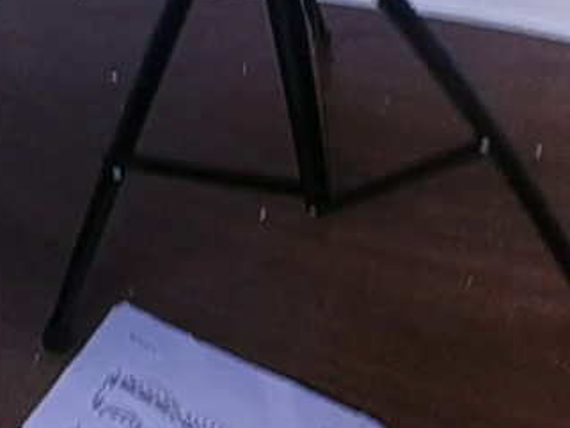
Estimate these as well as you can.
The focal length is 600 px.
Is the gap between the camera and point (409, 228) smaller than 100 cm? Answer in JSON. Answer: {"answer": true}
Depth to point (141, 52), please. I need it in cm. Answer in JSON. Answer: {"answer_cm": 61.4}
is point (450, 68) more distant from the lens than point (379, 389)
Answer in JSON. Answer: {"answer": false}
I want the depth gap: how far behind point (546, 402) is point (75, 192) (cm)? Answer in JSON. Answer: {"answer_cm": 16.2}
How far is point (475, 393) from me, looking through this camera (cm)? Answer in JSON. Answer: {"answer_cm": 34.6}
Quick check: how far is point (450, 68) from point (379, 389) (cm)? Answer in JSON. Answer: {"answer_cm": 19.4}
